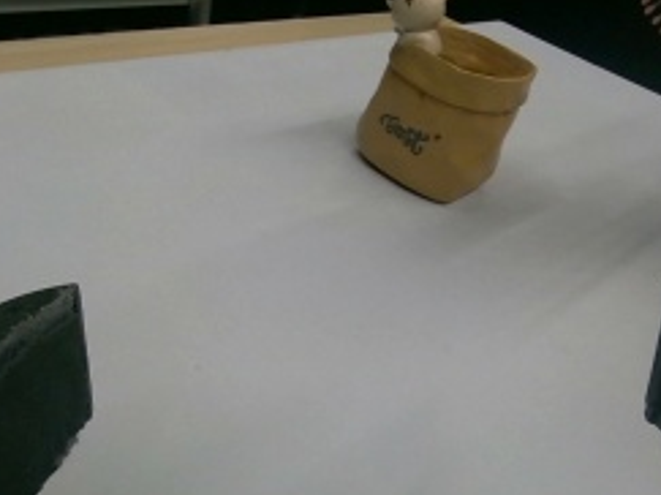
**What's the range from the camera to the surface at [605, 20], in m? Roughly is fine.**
approximately 1.41 m

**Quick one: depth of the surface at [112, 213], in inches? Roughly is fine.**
approximately 11 in

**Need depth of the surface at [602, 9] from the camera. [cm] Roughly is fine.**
approximately 141 cm

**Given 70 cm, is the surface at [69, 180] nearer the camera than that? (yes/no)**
yes

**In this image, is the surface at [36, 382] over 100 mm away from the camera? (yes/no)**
no

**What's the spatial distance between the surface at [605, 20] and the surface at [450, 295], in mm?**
approximately 1390 mm

